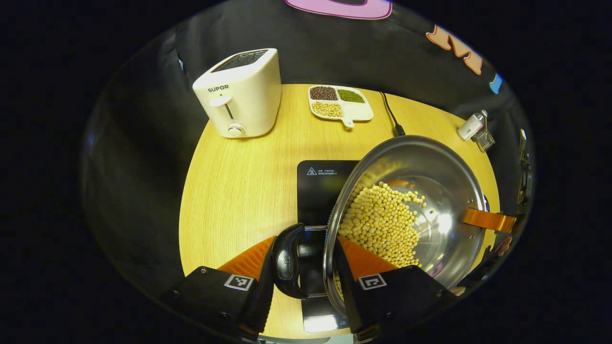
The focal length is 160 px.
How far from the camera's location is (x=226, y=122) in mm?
227

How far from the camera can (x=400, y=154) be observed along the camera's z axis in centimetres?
16.6

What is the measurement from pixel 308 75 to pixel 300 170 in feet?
1.15

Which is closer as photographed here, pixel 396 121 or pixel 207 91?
pixel 207 91

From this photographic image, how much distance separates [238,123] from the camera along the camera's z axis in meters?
0.23

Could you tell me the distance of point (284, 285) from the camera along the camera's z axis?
0.293 ft

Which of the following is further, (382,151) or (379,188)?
(379,188)

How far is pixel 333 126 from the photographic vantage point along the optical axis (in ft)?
1.03

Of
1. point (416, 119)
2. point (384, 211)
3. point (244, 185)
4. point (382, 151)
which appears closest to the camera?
point (382, 151)

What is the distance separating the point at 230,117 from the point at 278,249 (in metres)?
0.23

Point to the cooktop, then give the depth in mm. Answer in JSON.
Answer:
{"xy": [319, 191], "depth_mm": 199}

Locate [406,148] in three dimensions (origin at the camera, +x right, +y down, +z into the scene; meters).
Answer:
(0.125, -0.039, 0.158)

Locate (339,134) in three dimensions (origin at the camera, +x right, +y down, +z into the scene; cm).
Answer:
(7.1, -9.9, 30.6)

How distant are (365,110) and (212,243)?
1.498 feet

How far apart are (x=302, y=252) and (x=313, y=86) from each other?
44.3cm

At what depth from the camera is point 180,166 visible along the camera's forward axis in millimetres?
349

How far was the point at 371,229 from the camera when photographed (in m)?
0.17

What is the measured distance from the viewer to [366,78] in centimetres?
33.9
